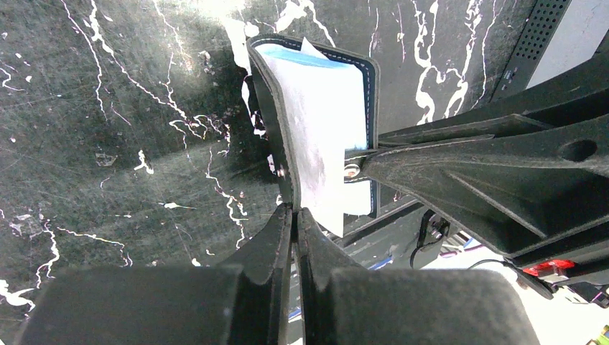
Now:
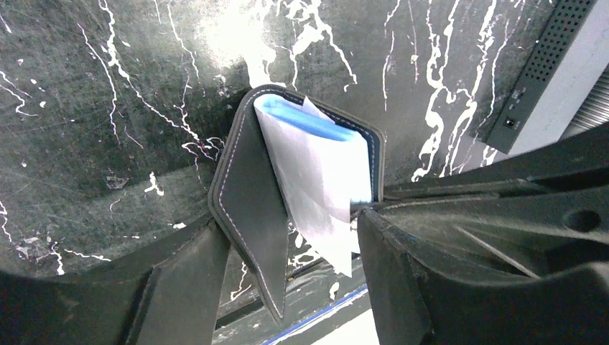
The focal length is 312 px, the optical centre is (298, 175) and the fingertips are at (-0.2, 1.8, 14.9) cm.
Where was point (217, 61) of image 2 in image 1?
[200, 37]
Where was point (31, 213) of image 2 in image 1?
[22, 190]
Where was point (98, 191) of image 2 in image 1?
[88, 168]
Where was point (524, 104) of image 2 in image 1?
[516, 84]
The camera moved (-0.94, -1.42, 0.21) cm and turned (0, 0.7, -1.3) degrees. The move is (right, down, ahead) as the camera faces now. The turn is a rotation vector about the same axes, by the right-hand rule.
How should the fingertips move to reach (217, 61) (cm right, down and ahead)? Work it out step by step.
Match in image 1: (200, 37)
Lens distortion: small
Without the rotation = (200, 37) rotated by (0, -0.7, 1.3) degrees = (199, 34)
Shift in y = 34 - 61 = -27 px
Pixels from centre = 34 - 175 = -141 px
Depth = (focal length * move down - pixels from centre * move ahead) / shift = (312 * (-1.42) - (-141) * 0.21) / (-27) = (-443.04 - (-29.61)) / (-27) = -413.43 / (-27) = 15.3 cm
Right of the camera = (x - centre x) * depth / focal length = (217 - 298) * 15.3 / 312 = -4.0 cm
Down from the camera = (y - centre y) * depth / focal length = (61 - 175) * 15.3 / 312 = -5.6 cm
From the fingertips = (right, down, depth) - fingertips = (-4.0, -5.6, 15.3) - (-0.2, 1.8, 14.9) = (-3.8, -7.4, 0.4) cm
Between the fingers? no
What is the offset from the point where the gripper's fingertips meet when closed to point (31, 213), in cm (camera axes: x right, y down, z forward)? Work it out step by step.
Match in image 1: (22, 190)
Lens distortion: small
Without the rotation = (22, 190) rotated by (0, -0.7, 1.3) degrees = (15, 184)
Shift in y = 184 - 213 = -29 px
Pixels from centre = 184 - 175 = 9 px
Depth = (focal length * move down - pixels from centre * move ahead) / shift = (312 * (-1.42) - 9 * 0.21) / (-29) = (-443.04 - 1.89) / (-29) = -444.93 / (-29) = 15.3 cm
Right of the camera ~ -13.4 cm
Down from the camera ~ 1.9 cm
From the fingertips = (right, down, depth) - fingertips = (-13.4, 1.9, 15.3) - (-0.2, 1.8, 14.9) = (-13.2, 0.1, 0.4) cm
Between the fingers? no
